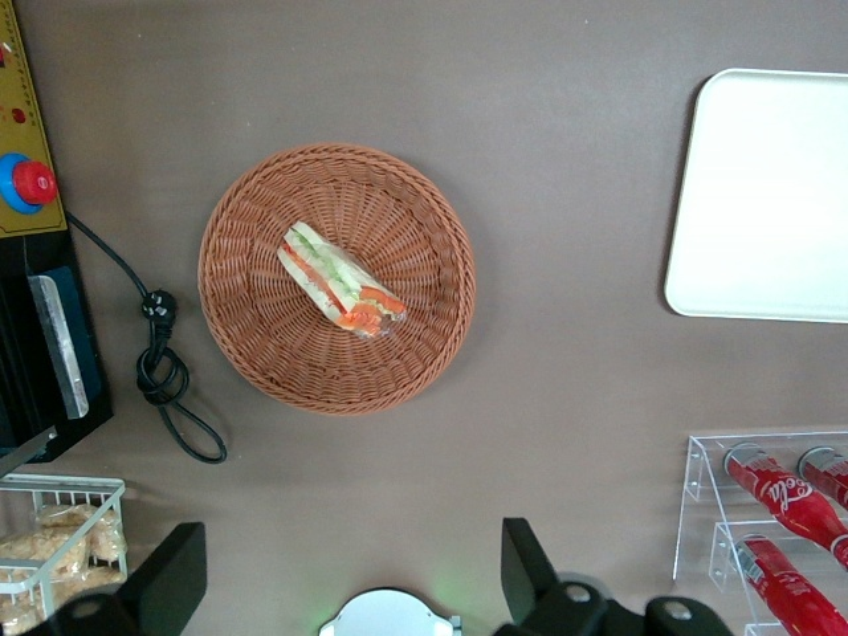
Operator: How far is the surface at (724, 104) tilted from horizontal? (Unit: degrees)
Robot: 0
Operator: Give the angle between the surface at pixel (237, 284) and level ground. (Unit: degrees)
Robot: 49
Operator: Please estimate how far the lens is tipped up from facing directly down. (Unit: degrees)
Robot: 13
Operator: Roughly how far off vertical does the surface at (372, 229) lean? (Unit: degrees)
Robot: 88
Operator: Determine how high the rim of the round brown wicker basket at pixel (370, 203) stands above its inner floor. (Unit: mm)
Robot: 48
